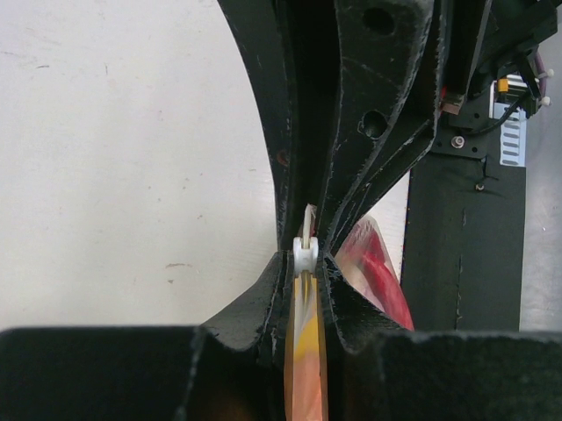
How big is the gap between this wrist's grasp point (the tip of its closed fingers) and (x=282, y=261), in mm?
22

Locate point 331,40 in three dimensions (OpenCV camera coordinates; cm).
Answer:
(1.5, -4.9, 11.1)

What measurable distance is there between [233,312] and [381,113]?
0.066 meters

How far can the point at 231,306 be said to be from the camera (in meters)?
0.094

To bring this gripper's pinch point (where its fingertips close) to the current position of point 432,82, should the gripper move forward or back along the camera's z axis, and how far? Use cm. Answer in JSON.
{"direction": "back", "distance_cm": 3.5}

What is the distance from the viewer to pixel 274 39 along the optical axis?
0.108 metres

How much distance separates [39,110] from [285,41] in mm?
420

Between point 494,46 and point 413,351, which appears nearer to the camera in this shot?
point 413,351

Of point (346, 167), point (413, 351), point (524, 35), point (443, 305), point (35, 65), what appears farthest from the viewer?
point (35, 65)

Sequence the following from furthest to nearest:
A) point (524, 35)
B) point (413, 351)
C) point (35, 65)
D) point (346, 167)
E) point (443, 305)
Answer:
point (35, 65) → point (443, 305) → point (524, 35) → point (346, 167) → point (413, 351)

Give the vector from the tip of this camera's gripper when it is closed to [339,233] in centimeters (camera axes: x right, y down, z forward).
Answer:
(1.5, -1.2, 0.9)

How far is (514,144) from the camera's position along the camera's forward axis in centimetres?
41.0

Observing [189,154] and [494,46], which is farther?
[189,154]

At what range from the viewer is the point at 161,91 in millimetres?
430

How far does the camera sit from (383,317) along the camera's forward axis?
0.267 ft

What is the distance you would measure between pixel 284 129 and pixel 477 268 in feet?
1.111

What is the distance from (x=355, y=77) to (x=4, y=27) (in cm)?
50.6

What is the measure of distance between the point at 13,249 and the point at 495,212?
504mm

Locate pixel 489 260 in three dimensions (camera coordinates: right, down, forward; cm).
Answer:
(22.0, 5.4, 38.7)

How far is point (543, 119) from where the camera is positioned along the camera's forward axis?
415mm

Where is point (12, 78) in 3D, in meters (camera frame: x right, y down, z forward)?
(-0.292, -0.144, 0.438)

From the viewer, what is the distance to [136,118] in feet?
1.396

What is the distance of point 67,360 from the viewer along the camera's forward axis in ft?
0.111

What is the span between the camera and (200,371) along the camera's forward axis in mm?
39

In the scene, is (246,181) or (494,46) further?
(246,181)

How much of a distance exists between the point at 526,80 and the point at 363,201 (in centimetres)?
29.7

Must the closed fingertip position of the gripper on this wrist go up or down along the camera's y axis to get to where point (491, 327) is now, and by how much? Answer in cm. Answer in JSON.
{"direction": "down", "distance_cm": 9.9}
